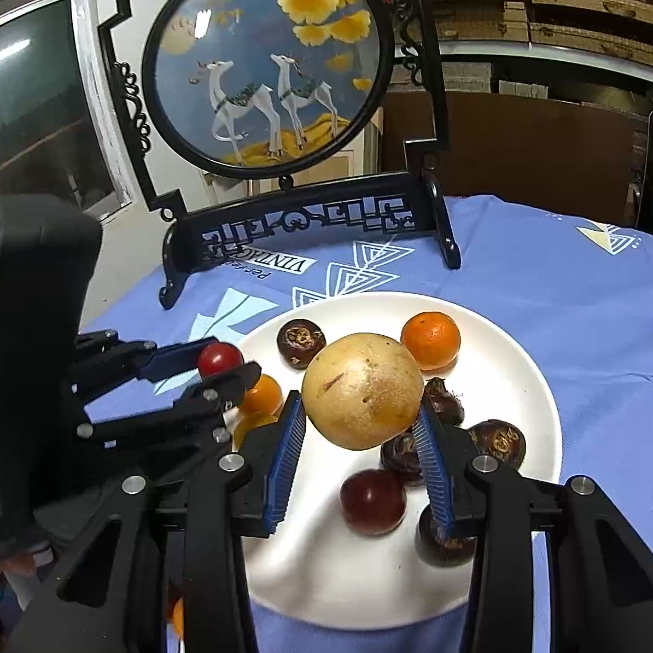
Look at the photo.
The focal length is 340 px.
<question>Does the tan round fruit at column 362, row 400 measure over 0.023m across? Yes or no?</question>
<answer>yes</answer>
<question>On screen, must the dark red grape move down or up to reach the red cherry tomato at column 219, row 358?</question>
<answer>up</answer>
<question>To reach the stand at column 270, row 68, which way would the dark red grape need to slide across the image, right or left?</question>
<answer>left</answer>
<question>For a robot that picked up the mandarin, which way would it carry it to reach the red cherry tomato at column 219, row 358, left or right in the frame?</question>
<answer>left</answer>
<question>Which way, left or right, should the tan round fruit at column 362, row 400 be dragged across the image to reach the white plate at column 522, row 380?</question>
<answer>right</answer>
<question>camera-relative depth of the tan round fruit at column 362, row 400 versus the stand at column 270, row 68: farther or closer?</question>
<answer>closer</answer>
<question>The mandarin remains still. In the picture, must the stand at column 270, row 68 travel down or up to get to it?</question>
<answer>down</answer>
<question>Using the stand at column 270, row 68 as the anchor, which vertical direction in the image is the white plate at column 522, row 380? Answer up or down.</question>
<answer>down</answer>
